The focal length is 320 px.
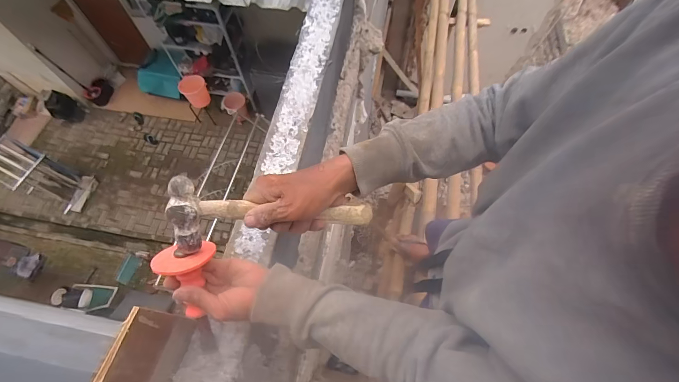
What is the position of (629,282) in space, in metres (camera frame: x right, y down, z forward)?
(0.154, 0.048, 0.170)

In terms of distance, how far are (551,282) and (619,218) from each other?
0.198 ft

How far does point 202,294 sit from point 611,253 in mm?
406

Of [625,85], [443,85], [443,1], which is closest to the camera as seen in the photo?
[625,85]

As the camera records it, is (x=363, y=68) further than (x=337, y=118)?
Yes

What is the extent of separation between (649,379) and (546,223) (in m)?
0.138

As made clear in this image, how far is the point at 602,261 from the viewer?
189 mm

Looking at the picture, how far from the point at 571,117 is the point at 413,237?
3.742ft

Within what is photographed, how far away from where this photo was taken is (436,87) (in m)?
1.686

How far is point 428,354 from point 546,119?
26.9 cm

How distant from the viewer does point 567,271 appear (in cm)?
20.9

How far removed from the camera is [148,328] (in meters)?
0.380

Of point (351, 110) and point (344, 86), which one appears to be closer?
point (344, 86)

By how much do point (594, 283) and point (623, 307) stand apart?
0.75 inches

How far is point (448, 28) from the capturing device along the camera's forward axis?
179.2 cm

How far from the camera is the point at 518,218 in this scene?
0.314 m

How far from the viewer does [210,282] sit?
44.7cm

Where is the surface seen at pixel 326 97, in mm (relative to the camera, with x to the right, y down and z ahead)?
(-35, -252, 863)

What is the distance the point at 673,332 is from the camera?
0.151 metres

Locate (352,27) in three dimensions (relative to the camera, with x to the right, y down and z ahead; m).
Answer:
(0.040, -0.504, 0.993)

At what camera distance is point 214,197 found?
2238 millimetres

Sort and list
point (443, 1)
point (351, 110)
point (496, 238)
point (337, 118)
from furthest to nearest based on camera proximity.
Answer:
1. point (443, 1)
2. point (351, 110)
3. point (337, 118)
4. point (496, 238)

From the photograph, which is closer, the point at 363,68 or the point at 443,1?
the point at 363,68
